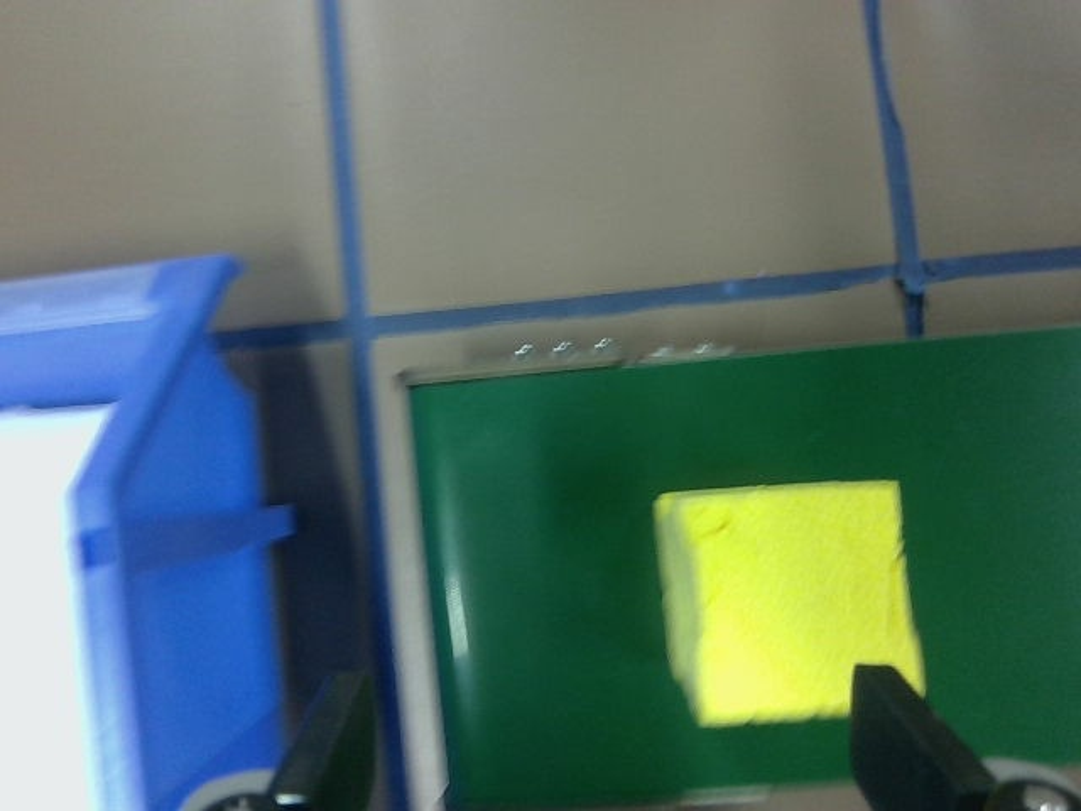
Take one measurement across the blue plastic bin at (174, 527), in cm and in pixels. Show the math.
Real span: about 18.9 cm
Edge pixels: (104, 270), (213, 775)
Span in the image = sqrt((213 - 104)^2 + (775 - 270)^2) = 517 px
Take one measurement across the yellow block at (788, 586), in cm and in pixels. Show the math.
Real span: about 6.9 cm
Edge pixels: (779, 485), (800, 719)
Span in the image = sqrt((800 - 779)^2 + (719 - 485)^2) = 235 px
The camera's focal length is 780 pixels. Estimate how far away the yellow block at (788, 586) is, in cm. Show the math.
Distance from the camera = focal length * real span / span in the image = 780 * 6.9 / 235 = 22.9 cm
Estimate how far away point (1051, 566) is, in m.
0.259
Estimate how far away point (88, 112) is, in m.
0.361
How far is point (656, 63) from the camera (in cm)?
34.9
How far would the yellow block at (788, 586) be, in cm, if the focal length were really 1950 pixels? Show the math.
Distance from the camera = focal length * real span / span in the image = 1950 * 6.9 / 235 = 57.3 cm
